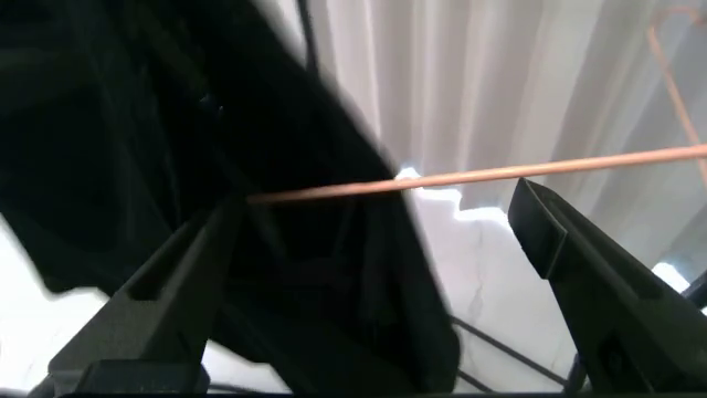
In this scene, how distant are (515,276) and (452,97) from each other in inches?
25.63

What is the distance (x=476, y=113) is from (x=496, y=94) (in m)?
0.096

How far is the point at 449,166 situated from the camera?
1372 millimetres

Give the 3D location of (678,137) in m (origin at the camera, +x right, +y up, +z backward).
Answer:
(0.801, 0.145, -0.851)

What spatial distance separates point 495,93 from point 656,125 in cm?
40.2

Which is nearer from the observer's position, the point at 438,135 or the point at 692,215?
the point at 692,215

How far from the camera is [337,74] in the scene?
4.596 feet

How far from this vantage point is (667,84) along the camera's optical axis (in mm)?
794

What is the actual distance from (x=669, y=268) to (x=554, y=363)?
18.91 inches

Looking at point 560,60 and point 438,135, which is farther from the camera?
point 438,135

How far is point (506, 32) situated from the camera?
93.3 centimetres

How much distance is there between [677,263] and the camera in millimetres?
1063

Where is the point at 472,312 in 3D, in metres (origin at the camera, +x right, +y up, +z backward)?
(0.408, -0.382, -1.180)

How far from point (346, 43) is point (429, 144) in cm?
47.7

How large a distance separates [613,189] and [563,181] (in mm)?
131

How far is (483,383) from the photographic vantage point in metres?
1.037

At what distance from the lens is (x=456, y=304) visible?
1.204m

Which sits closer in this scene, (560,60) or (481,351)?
(560,60)

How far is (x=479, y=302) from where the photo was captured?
1197 millimetres

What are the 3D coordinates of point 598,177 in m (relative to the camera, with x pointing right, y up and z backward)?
(0.730, 0.058, -1.033)

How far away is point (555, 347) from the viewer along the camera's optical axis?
1.071 meters
